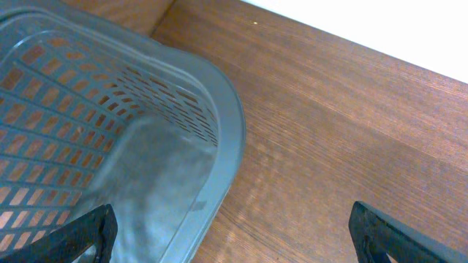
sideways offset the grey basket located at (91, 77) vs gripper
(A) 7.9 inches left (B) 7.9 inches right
A

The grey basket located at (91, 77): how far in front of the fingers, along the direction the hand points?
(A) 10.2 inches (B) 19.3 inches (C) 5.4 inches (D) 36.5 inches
A

